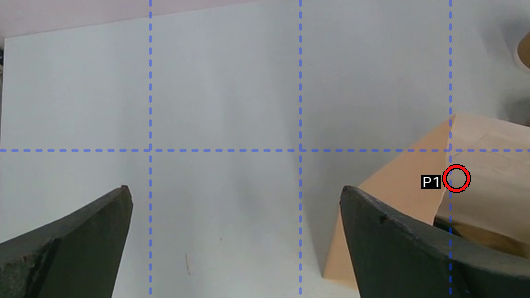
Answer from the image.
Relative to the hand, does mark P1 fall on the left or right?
Mark P1 lies to the gripper's right.
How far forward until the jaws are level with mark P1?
Only counting the approach direction, mark P1 is forward of the fingertip plane by 9.3 centimetres.
